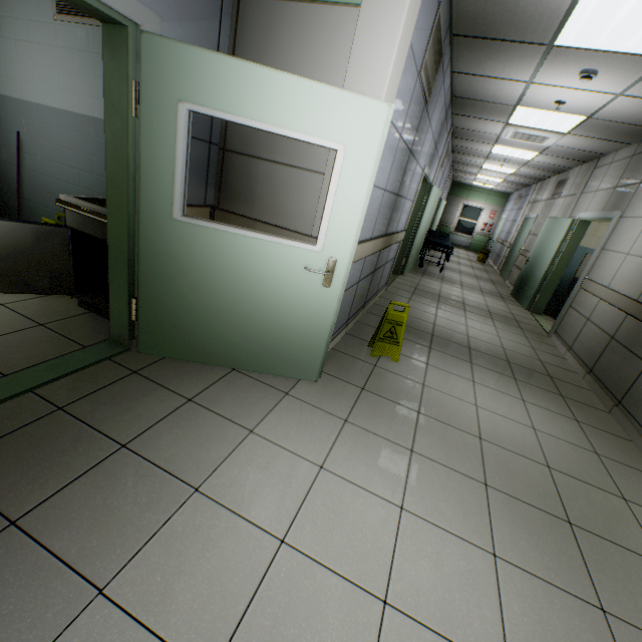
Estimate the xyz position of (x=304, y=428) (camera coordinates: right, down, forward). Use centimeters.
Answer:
(-11, 74, 221)

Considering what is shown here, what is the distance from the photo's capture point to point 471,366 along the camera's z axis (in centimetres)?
380

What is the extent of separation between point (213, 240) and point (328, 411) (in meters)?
1.49

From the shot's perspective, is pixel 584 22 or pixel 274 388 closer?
pixel 274 388

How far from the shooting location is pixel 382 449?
2.19 meters

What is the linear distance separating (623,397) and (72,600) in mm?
4694

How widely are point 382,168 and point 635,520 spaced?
317 centimetres

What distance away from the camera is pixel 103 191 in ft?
10.5

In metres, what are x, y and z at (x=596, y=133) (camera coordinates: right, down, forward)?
(4.52, -3.07, 5.27)

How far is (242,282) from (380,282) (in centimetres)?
335

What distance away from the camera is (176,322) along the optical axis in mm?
2416

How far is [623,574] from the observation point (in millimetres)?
1751

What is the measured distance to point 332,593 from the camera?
1.35 m

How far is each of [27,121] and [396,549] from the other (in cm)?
496

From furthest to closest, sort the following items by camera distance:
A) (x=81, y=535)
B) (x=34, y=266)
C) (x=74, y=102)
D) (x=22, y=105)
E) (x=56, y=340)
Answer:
(x=22, y=105), (x=74, y=102), (x=34, y=266), (x=56, y=340), (x=81, y=535)

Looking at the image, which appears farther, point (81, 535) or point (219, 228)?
point (219, 228)

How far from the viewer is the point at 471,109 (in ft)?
18.4

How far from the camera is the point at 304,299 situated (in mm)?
2395

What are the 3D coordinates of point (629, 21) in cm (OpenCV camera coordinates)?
(252, -244, 262)

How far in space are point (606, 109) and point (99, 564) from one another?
6.76 meters

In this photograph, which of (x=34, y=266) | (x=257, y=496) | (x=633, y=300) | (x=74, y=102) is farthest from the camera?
(x=633, y=300)

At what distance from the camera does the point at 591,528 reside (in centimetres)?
199

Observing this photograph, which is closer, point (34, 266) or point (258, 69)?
point (258, 69)
